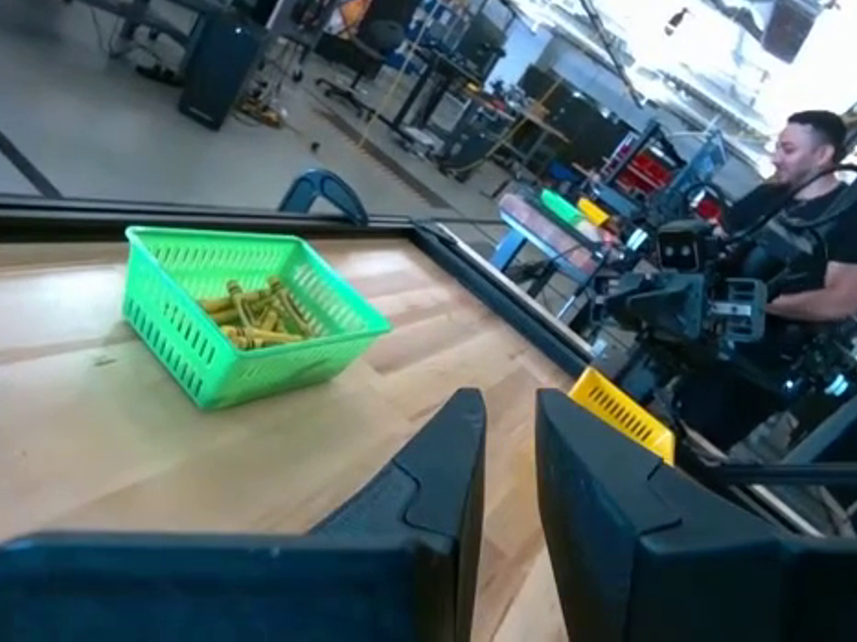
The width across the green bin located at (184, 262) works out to 7 in.
